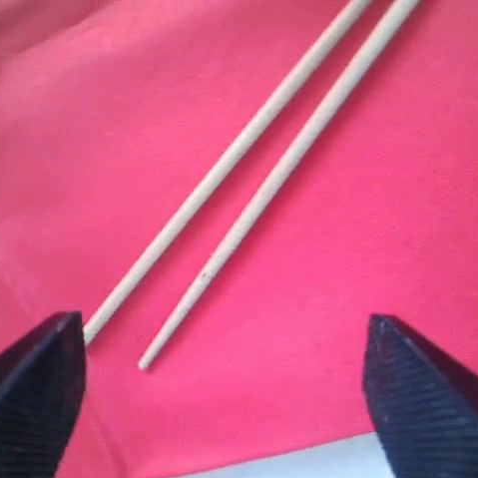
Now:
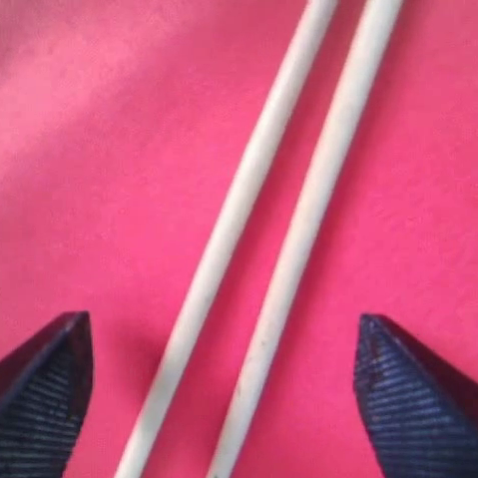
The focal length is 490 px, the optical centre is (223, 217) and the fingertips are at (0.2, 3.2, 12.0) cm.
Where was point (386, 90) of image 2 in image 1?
[382, 72]
